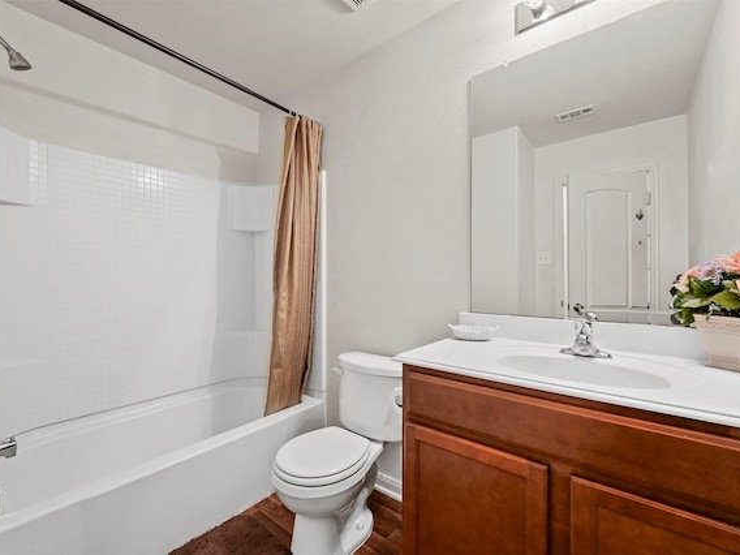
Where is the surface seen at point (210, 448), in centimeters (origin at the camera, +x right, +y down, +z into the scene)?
(-71, 76, 151)

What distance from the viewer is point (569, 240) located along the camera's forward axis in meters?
1.34

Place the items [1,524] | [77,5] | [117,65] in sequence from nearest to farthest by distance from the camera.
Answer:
1. [1,524]
2. [77,5]
3. [117,65]

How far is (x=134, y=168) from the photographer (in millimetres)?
1957

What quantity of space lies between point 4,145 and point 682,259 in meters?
2.73

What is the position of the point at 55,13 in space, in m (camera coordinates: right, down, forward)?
(-1.50, -1.26, 1.60)

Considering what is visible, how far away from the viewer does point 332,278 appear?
2094 mm

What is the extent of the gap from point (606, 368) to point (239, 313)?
2.19 m

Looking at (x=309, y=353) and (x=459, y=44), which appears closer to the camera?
(x=459, y=44)

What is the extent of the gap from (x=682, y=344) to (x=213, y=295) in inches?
94.4

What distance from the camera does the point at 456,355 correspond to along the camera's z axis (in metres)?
1.15

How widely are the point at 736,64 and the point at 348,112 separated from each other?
157 centimetres

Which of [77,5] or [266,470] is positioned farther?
[266,470]

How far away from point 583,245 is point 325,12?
154cm

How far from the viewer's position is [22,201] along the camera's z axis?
155 cm

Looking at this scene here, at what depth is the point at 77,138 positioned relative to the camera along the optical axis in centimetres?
176

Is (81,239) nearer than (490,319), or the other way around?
(490,319)

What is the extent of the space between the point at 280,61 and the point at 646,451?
2316 millimetres

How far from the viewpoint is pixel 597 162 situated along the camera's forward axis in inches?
50.2

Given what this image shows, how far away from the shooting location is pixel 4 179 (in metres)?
1.49

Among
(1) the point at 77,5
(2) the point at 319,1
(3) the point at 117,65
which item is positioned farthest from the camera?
(3) the point at 117,65

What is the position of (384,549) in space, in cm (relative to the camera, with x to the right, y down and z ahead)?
(6, 113, 143)

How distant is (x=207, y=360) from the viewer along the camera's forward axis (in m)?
2.27
